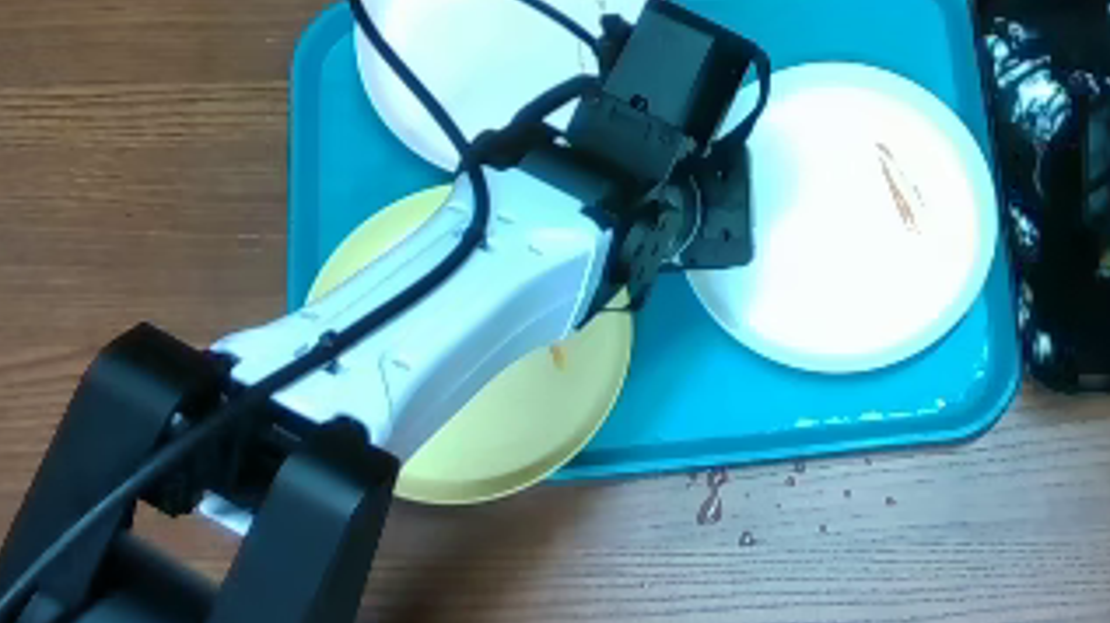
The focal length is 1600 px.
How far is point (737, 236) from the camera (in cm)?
81.3
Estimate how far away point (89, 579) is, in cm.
44.7
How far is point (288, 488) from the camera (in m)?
0.441
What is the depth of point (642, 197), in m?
0.639
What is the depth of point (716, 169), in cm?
81.6
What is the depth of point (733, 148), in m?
0.815
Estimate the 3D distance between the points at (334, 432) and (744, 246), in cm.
37.4
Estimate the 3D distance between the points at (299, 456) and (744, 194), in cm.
39.2
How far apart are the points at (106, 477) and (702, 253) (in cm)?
39.9
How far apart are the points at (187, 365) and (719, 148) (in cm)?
38.8
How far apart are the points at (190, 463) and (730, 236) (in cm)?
36.8
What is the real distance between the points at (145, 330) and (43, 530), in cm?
6.1
